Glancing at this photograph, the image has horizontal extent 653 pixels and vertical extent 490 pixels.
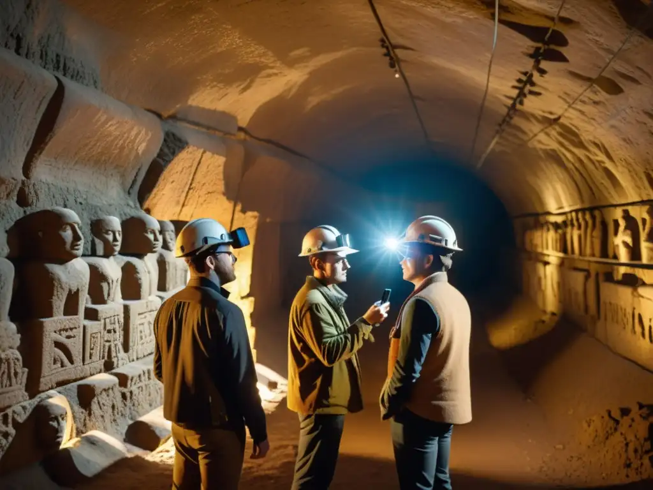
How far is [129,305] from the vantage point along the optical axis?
4.88 metres

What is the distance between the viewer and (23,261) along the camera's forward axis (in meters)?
3.84

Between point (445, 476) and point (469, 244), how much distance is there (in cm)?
1271

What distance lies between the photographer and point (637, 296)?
581 cm

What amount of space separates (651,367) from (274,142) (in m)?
5.14

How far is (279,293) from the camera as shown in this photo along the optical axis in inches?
378

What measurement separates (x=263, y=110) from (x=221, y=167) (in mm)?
909

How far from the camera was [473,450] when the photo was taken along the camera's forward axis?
17.5ft

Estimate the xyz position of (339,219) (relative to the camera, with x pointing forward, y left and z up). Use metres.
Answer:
(12.69, -0.29, 0.58)

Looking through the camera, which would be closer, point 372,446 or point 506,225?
point 372,446

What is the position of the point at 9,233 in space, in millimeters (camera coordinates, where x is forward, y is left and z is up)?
(3703, 2060, 77)

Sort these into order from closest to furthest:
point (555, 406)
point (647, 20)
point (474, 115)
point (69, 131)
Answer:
point (647, 20)
point (69, 131)
point (555, 406)
point (474, 115)

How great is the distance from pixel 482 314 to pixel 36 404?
10064 mm

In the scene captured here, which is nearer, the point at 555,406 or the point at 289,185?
the point at 555,406

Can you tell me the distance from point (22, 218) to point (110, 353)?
4.51 ft

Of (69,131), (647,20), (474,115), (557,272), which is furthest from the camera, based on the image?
(557,272)

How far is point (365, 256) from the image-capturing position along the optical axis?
47.5 feet

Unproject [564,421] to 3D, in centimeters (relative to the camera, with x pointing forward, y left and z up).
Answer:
(602, -251, -186)

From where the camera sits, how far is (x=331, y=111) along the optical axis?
7.94 metres

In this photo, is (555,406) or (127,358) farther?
(555,406)

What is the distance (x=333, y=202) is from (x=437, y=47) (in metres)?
6.95

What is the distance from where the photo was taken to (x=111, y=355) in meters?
4.65

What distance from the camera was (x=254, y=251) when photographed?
8125 mm
